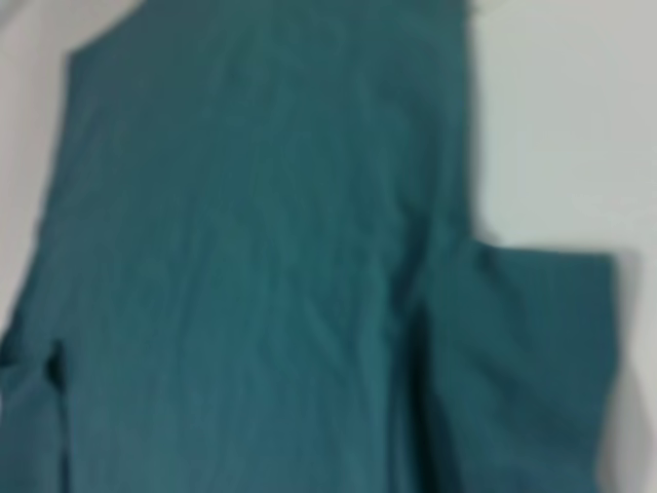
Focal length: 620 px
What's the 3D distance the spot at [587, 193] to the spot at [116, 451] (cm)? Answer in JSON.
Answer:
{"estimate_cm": 36.5}
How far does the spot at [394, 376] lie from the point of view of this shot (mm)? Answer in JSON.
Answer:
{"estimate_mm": 316}
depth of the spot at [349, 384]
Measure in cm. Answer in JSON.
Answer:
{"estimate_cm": 33.8}
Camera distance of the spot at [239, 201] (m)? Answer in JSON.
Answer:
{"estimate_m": 0.465}
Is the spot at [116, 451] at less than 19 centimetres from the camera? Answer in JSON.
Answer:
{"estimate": false}
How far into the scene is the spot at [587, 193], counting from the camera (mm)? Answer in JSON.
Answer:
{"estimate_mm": 292}
